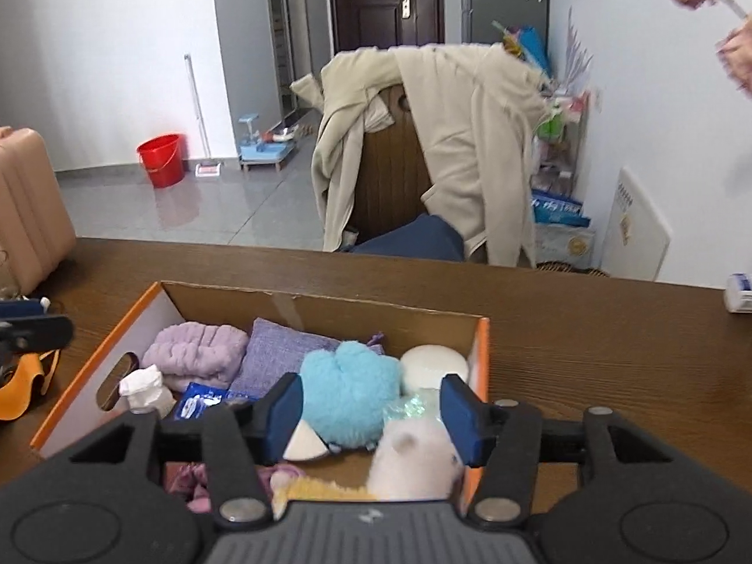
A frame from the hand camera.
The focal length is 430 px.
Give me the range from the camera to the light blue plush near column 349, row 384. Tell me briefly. 12.4 in.
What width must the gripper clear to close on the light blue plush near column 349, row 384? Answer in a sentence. I'd estimate 2.7 in.
